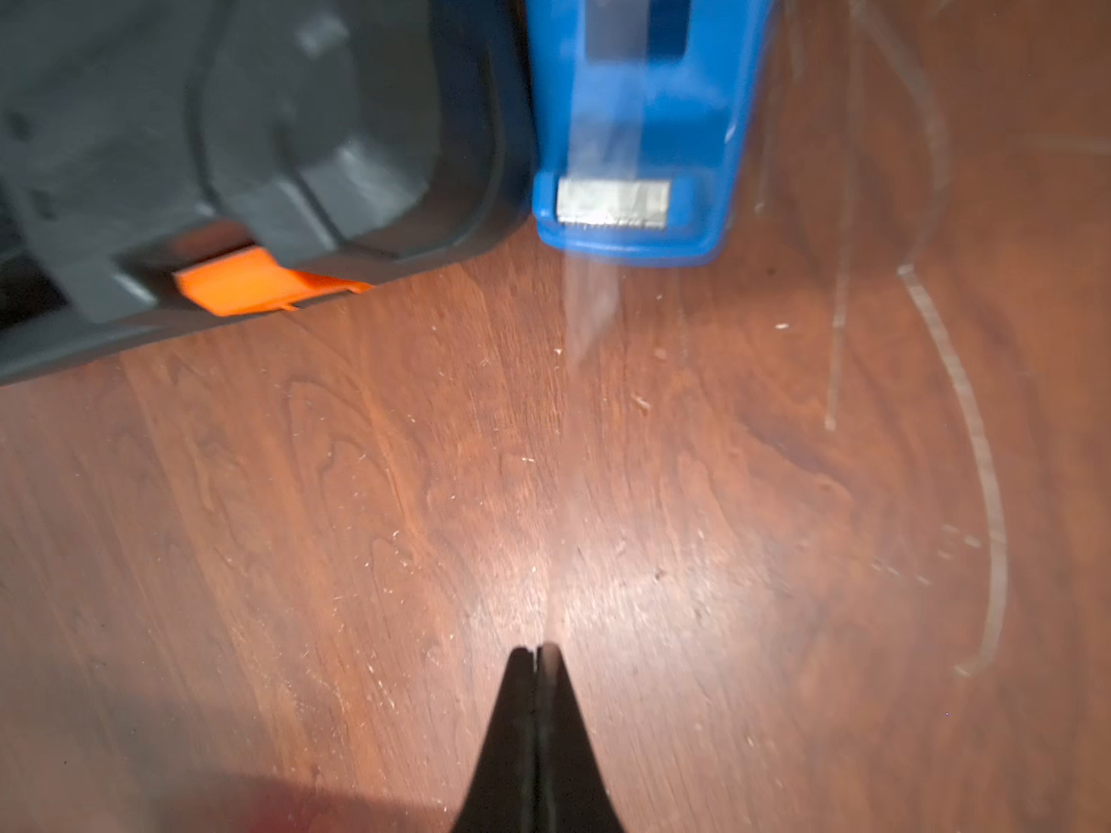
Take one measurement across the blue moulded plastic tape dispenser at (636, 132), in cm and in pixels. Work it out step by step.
True size ~ 4.8 cm
Opposite edges: (537, 132), (745, 132)
Size in the image = 745 - 537 = 208 px
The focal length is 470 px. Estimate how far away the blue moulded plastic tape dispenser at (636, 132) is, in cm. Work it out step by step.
Depth = focal length * true size / size in the image = 470 * 4.8 / 208 = 10.8 cm
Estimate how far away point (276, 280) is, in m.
0.12
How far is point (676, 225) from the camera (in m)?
0.10
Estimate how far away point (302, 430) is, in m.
0.21
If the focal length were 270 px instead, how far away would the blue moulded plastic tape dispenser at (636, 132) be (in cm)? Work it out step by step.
Depth = focal length * true size / size in the image = 270 * 4.8 / 208 = 6.2 cm
